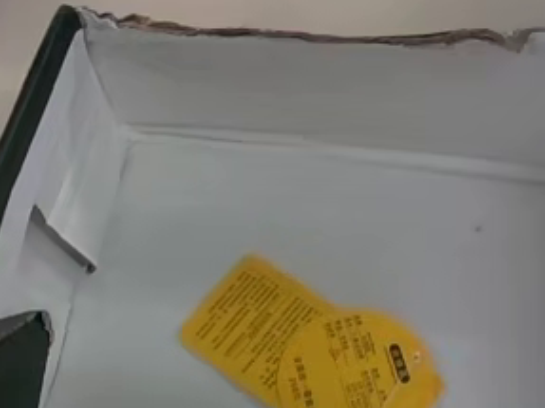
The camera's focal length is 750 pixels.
- In this picture, how far from the camera is the spot at pixel 340,48 (millimetres)? Roughly is fine.
= 217
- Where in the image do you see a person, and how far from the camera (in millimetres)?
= Not in view.
- Camera-to-yellow tag at 319,357 range (millimetres)? Roughly is fine.
= 213
- What distance is the spot at pixel 10,388 from the camera at (millimetres)? Roughly is fine.
= 84
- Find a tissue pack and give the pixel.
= Tissue pack not visible.
